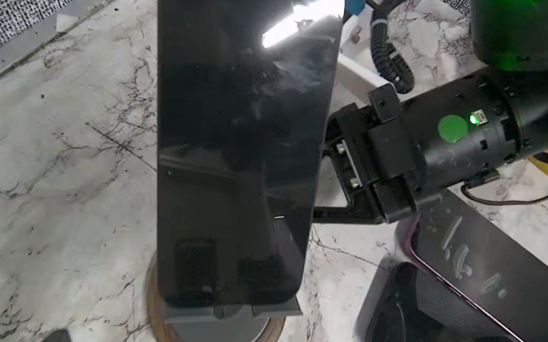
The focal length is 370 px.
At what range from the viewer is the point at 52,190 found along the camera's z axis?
244 millimetres

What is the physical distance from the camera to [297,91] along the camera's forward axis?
0.14 m

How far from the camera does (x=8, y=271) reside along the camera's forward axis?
0.724 feet

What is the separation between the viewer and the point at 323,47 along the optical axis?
13.5 cm

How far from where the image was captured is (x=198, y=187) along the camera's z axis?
0.484 ft

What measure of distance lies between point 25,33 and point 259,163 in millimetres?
279

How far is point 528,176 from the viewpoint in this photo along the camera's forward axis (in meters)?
0.37

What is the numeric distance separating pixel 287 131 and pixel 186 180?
0.143 feet

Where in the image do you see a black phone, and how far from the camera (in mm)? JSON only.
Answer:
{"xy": [246, 120], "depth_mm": 141}

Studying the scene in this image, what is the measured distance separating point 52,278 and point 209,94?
0.17 m

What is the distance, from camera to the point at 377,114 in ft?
0.70

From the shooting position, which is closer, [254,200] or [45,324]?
[254,200]

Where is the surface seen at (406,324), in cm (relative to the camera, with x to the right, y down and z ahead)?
(8.9, 9.7, 27.1)

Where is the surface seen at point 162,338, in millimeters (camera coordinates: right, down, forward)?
(-67, 92, 225)

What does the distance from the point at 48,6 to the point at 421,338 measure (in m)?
0.39

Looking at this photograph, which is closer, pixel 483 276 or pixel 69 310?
pixel 69 310

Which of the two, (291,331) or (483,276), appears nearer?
(291,331)

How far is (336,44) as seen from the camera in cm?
13.6
